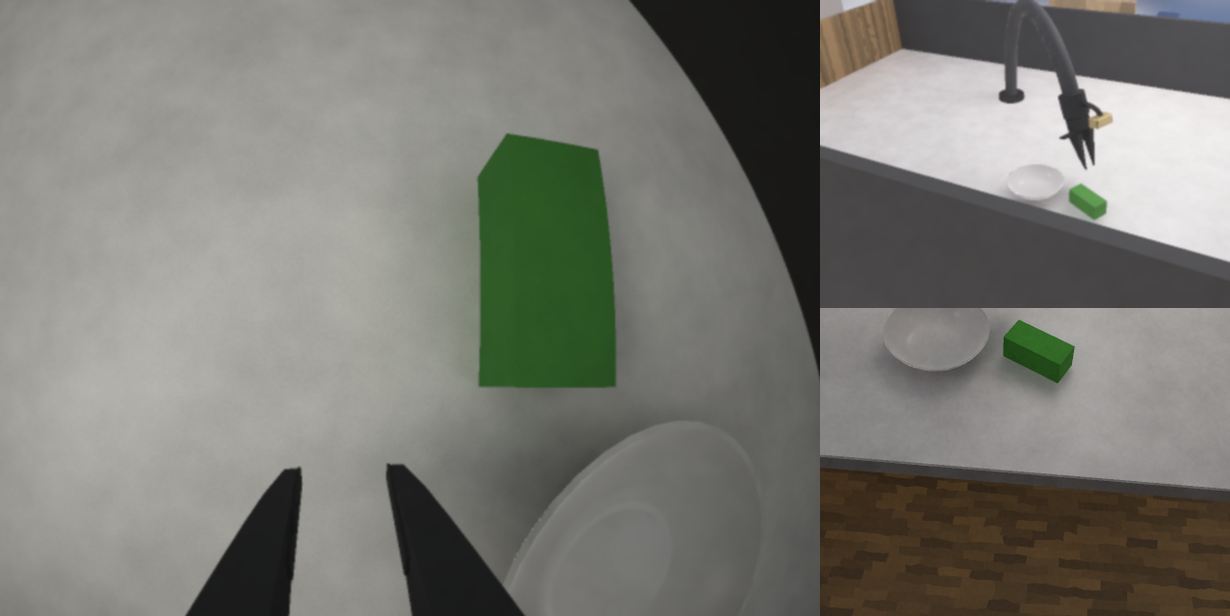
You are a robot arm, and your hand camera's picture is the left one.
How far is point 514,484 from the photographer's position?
171 mm

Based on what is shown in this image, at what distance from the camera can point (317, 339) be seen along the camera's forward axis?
167mm

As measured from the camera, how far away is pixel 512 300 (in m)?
0.145

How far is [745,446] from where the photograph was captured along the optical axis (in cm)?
19.3

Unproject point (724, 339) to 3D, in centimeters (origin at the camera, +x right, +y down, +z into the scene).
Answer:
(16.2, 1.7, 19.9)

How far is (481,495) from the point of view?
0.168 m

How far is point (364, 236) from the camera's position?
6.95 inches

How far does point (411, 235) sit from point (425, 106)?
0.203 ft

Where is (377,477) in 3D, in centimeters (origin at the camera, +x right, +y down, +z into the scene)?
(-1.1, 6.2, 16.3)

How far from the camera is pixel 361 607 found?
15.4 cm

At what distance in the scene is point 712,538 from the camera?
16.9 centimetres

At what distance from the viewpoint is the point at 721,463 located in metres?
0.162

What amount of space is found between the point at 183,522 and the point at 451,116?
20.3 cm

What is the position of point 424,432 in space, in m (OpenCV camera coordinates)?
(0.006, 0.046, 0.168)

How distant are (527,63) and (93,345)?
0.238 m

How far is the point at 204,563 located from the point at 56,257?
14.2 cm

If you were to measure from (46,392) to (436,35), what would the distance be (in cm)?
24.2
